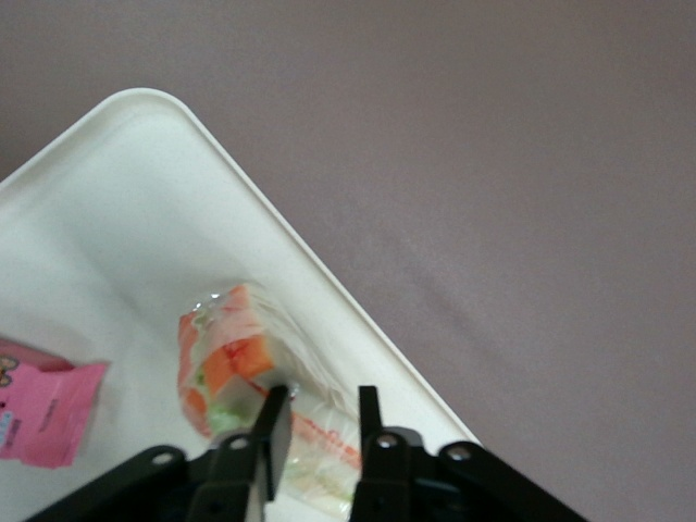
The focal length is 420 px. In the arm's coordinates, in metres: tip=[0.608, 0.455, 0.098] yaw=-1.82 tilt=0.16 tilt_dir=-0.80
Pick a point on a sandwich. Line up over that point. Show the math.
Sandwich: at (234, 364)
Where the gripper would land: (326, 395)
Offset right in the image: about -0.033 m
Offset up in the image: about 0.015 m
Image right, in the arm's axes = (cos(yaw), sin(yaw)) = (cos(-1.82), sin(-1.82)) = (-0.247, -0.969)
Image up, in the arm's axes = (-sin(yaw), cos(yaw)) = (0.969, -0.247)
Move = offset right * image right + offset up * image up = -0.033 * (-0.247, -0.969) + 0.015 * (0.969, -0.247) = (0.023, 0.028) m
Goal = tip + move = (0.608, 0.455) + (0.023, 0.028) = (0.631, 0.483) m
Distance to move = sqrt(0.023^2 + 0.028^2) = 0.036 m
Lined up before moving (within 0.02 m)? 0.036 >= 0.02, so no
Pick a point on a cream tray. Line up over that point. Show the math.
Cream tray: at (120, 218)
Where the gripper would land: (326, 395)
Offset right in the image: about -0.120 m
Offset up in the image: about 0.082 m
Image right, in the arm's axes = (cos(yaw), sin(yaw)) = (cos(-1.82), sin(-1.82)) = (-0.247, -0.969)
Image up, in the arm's axes = (-sin(yaw), cos(yaw)) = (0.969, -0.247)
Move = offset right * image right + offset up * image up = -0.120 * (-0.247, -0.969) + 0.082 * (0.969, -0.247) = (0.109, 0.096) m
Goal = tip + move = (0.608, 0.455) + (0.109, 0.096) = (0.717, 0.551) m
Distance to move = sqrt(0.109^2 + 0.096^2) = 0.145 m
Lined up before moving (within 0.02 m)? 0.145 >= 0.02, so no
